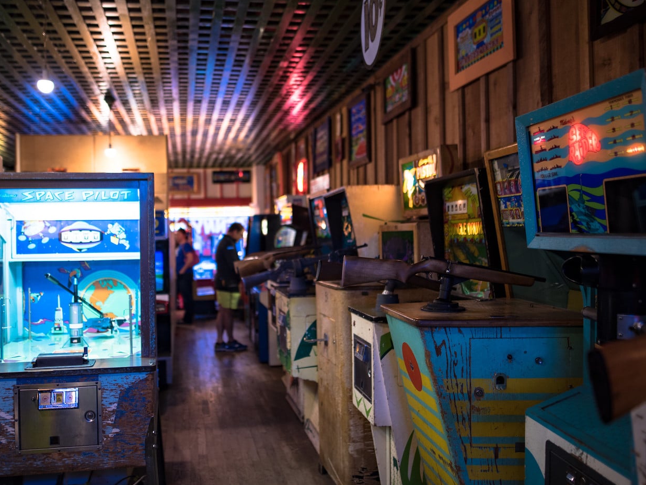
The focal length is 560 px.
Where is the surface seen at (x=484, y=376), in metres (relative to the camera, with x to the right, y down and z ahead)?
(0.53, 0.44, 1.89)

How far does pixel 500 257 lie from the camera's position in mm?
2536

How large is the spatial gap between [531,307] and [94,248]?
2.07 m

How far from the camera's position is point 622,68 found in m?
2.39

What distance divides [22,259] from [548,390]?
250 centimetres

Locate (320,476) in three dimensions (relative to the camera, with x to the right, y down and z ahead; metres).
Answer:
(-0.02, 1.43, 3.47)

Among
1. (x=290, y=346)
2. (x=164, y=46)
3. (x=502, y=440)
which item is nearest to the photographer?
(x=502, y=440)

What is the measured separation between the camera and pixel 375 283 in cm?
315

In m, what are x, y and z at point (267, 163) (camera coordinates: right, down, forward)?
(-1.23, -1.75, 12.36)

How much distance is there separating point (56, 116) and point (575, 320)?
7.34 meters

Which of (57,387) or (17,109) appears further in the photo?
(17,109)

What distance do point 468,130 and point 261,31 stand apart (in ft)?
5.99

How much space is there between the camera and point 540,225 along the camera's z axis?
1.81 meters

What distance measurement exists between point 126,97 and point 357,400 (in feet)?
16.4

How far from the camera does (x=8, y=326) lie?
9.23ft

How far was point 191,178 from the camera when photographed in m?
13.5

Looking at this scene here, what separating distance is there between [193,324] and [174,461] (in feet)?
18.9

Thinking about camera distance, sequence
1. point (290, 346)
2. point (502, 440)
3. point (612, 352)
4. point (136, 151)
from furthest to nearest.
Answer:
1. point (136, 151)
2. point (290, 346)
3. point (502, 440)
4. point (612, 352)

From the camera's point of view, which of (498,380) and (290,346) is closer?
(498,380)

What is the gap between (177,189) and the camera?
44.1 feet

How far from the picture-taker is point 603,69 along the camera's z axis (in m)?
2.52

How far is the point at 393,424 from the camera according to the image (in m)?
2.57

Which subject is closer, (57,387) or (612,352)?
(612,352)
